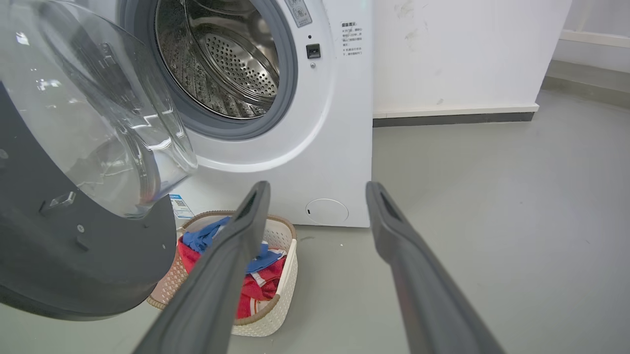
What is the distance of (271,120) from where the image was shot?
0.503 m

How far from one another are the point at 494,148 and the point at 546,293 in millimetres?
539

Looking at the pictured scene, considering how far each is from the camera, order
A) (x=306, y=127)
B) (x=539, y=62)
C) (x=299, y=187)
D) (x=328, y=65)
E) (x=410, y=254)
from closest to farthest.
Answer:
(x=410, y=254)
(x=328, y=65)
(x=306, y=127)
(x=299, y=187)
(x=539, y=62)

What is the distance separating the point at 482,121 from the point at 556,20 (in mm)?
394

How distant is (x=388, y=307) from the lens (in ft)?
1.757

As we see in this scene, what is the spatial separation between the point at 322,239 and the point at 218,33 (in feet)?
2.314

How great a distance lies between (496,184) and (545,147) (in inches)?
11.69

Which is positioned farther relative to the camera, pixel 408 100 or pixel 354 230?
pixel 408 100

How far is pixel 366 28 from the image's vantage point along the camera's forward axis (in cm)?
35.3

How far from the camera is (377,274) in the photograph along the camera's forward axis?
0.595m

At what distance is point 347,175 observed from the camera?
1.792ft

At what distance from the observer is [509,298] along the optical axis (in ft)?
1.670

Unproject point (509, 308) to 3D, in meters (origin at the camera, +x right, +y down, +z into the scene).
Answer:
(0.417, 0.280, 0.495)

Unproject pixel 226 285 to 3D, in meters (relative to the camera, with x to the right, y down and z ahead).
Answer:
(-0.024, 0.031, 0.069)

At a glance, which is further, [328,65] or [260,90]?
[260,90]

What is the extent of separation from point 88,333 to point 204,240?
414 mm

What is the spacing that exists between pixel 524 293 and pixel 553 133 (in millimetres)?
720

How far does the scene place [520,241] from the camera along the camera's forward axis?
0.600 meters

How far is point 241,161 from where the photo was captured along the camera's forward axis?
0.590m

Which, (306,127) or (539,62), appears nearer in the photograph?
(306,127)

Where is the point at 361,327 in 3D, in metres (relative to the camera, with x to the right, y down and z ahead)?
(0.104, 0.323, 0.513)

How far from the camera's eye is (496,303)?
1.664ft

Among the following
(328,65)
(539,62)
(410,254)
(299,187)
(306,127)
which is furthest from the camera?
(539,62)
